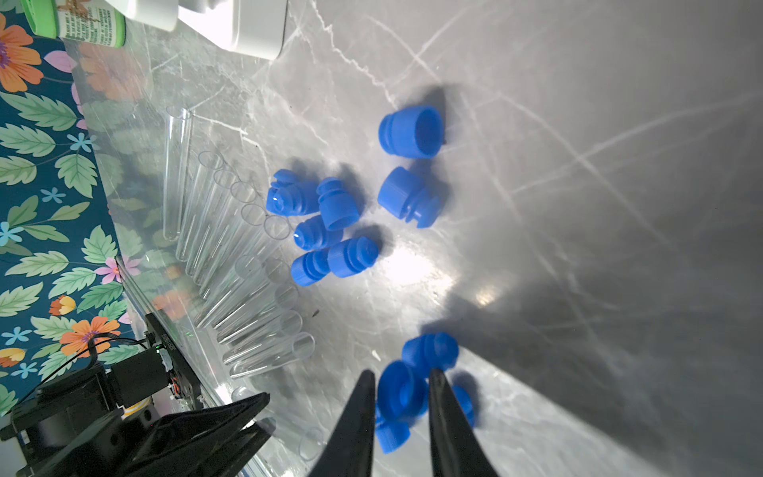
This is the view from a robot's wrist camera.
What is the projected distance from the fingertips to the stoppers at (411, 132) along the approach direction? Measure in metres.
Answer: 0.023 m.
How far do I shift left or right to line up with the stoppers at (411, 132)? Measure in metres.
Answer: Right: 0.005 m.
